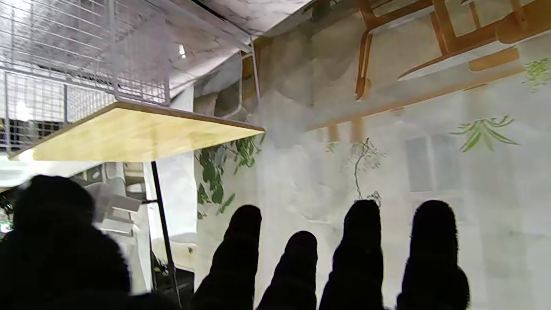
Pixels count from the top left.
<question>If I'm looking through this camera, how far away is the spot at column 38, row 41? Answer in cm. Reply in plain English.</question>
<answer>It's 44.8 centimeters away.</answer>
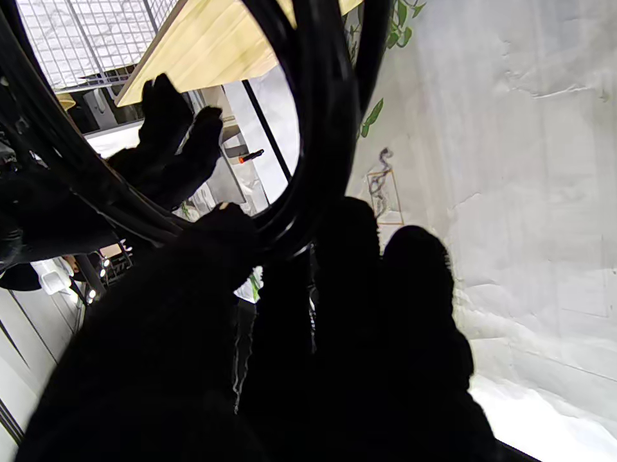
<question>If I'm looking through this camera, how far away is the spot at column 497, row 267? Answer in cm. Reply in plain English.</question>
<answer>It's 64.9 centimeters away.</answer>
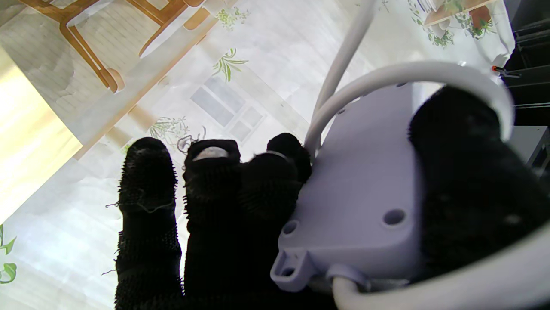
<question>If I'm looking through this camera, how far away is the spot at column 421, row 40? Answer in cm. Reply in plain English.</question>
<answer>It's 77.8 centimeters away.</answer>
